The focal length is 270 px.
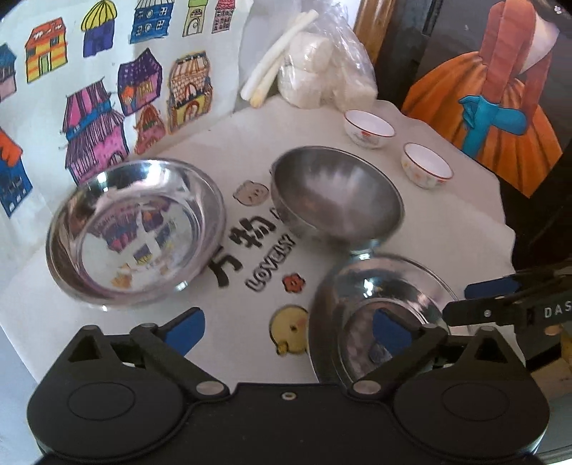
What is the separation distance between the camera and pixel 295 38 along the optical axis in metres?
0.367

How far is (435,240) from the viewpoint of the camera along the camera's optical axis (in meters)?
0.291

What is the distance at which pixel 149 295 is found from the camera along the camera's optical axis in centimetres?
15.9

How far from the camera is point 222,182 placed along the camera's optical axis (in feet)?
0.933

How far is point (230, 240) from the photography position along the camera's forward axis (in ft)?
0.779

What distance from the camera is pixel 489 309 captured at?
5.44 inches

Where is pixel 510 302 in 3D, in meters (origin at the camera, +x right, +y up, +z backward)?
(0.149, -0.042, -0.129)

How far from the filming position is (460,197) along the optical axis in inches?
14.59

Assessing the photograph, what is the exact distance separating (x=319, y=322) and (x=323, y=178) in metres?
0.151

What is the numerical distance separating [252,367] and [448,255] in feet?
0.822

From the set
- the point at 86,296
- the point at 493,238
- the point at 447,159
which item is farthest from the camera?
the point at 447,159

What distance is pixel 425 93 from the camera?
66.6 cm

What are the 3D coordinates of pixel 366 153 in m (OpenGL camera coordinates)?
(0.121, 0.133, -0.386)

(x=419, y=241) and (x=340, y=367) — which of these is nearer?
(x=340, y=367)

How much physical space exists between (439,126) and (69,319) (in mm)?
973

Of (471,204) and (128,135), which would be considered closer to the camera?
(128,135)

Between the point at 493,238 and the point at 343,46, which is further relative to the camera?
the point at 343,46

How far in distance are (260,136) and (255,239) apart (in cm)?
18.5

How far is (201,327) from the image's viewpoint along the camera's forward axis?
0.120 metres

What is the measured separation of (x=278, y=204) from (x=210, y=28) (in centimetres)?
25.7

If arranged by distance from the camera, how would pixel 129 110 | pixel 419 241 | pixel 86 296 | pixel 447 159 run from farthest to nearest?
pixel 447 159
pixel 419 241
pixel 129 110
pixel 86 296

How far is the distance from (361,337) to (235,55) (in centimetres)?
39.4

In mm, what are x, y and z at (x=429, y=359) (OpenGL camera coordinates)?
(43, -36, -67)
